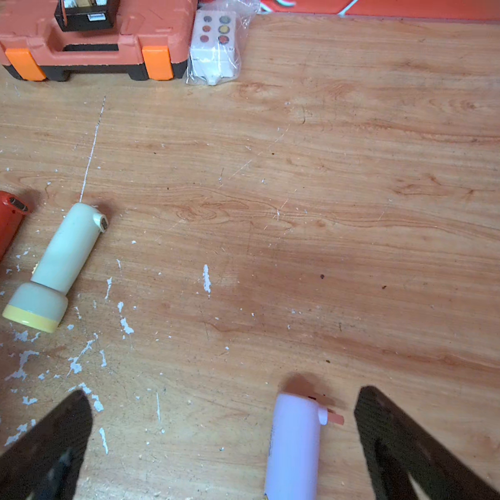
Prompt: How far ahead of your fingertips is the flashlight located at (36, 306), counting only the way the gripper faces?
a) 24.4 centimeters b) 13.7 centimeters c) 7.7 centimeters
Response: b

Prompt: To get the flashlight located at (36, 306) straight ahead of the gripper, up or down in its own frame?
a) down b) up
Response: a

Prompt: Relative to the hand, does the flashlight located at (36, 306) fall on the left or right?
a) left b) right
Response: a

